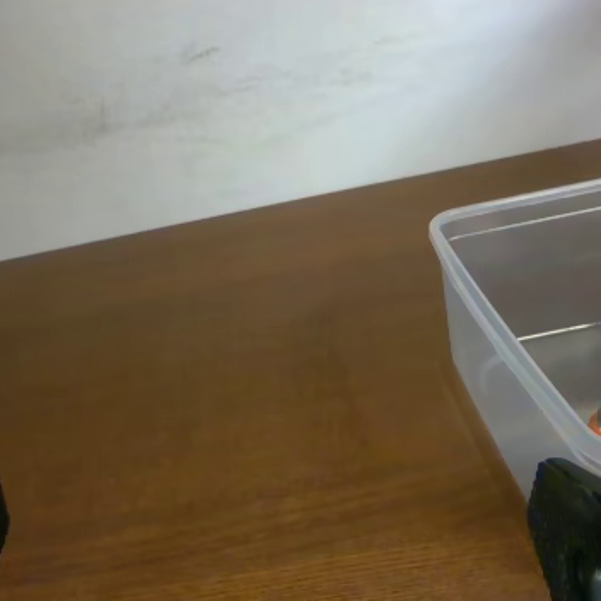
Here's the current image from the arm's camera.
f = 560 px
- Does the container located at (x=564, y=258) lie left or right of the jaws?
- Right.
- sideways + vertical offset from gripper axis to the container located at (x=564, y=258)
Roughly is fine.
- Right: 7 in, down: 2 in.
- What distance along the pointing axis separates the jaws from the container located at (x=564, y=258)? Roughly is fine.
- 9 in.
